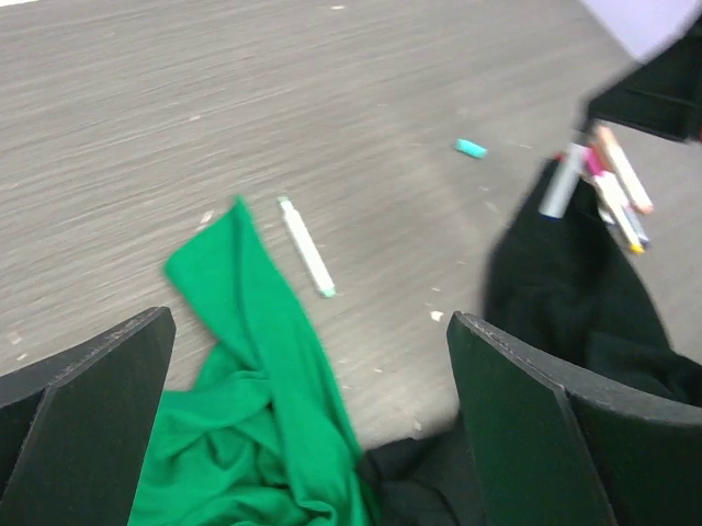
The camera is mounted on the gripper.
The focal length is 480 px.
Operator: Fingertips: closer than 500 mm to the white pen seen at <317, 269>?
(A) No (B) Yes
Robot: (B) Yes
Operator: What is the separation between the fingertips and the green cloth seen at <252, 455>?
(A) 465 mm (B) 241 mm
Robot: (B) 241 mm
